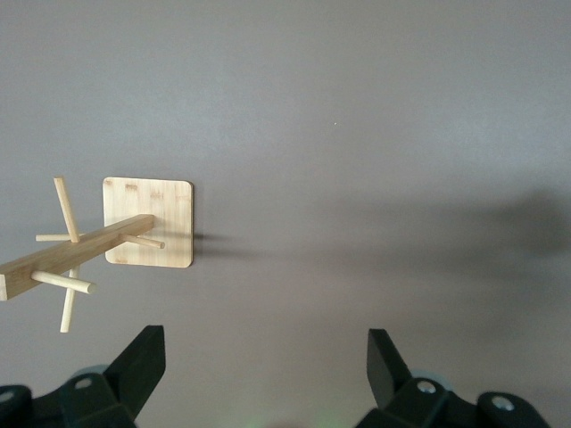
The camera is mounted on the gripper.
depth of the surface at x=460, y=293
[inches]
25.4 inches.
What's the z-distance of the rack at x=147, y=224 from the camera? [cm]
58.9 centimeters.
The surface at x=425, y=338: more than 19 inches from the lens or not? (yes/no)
Yes.
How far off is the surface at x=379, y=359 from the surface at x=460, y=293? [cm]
59.8 centimeters.
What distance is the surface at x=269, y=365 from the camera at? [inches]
26.6 inches.
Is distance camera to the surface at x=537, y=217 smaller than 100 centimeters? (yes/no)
Yes.
